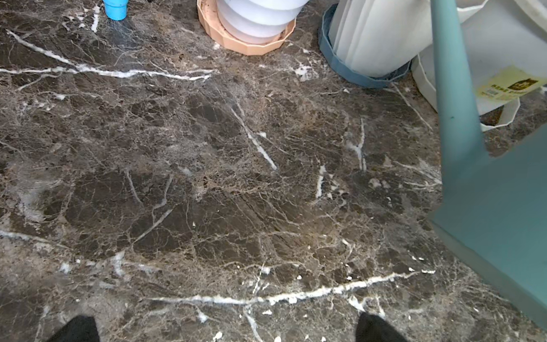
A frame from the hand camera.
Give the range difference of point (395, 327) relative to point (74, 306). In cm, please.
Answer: It's 9.7 cm farther away.
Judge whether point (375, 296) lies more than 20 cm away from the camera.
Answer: yes
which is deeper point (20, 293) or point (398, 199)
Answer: Point (398, 199), by depth.
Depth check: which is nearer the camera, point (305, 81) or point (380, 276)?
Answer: I'd say point (380, 276).
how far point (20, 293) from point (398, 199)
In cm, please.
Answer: Approximately 38.9 cm.
